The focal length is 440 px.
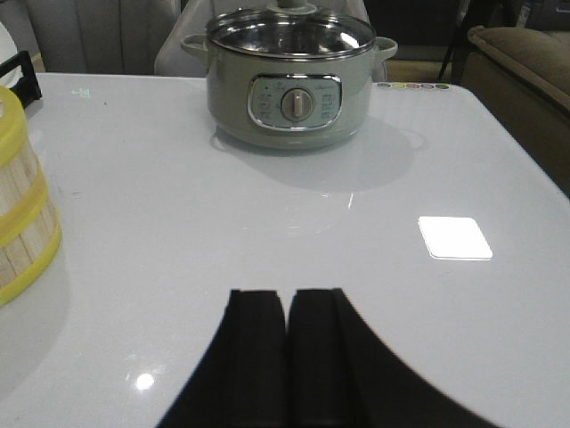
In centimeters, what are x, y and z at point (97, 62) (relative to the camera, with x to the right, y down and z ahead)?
(-60.6, -46.2, 145.3)

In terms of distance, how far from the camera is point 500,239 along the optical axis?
48.3 cm

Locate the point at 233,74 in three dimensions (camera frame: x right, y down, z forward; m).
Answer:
(-0.061, -0.163, 0.555)

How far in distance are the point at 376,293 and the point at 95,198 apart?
33.9 cm

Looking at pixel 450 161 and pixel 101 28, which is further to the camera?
pixel 101 28

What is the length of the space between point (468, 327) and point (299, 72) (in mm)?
334

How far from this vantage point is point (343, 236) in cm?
47.1

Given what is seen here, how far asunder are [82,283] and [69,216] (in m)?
0.11

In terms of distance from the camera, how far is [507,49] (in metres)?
1.38

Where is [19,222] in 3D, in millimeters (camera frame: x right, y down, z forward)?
(-228, 16, 383)

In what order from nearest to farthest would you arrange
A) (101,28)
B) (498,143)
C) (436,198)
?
(436,198), (498,143), (101,28)

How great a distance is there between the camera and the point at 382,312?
0.39m

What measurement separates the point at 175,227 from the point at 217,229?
4.6 centimetres

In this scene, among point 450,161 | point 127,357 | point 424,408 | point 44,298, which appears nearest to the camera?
point 424,408

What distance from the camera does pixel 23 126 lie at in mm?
392

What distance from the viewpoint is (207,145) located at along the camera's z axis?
63.0 cm

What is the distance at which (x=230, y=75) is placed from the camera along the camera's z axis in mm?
559

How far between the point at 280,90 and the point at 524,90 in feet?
3.40

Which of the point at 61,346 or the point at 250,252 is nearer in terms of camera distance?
the point at 61,346

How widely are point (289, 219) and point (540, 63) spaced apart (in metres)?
1.11

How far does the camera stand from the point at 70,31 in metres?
1.39

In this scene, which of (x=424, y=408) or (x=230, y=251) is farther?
(x=230, y=251)

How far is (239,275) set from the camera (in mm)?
423
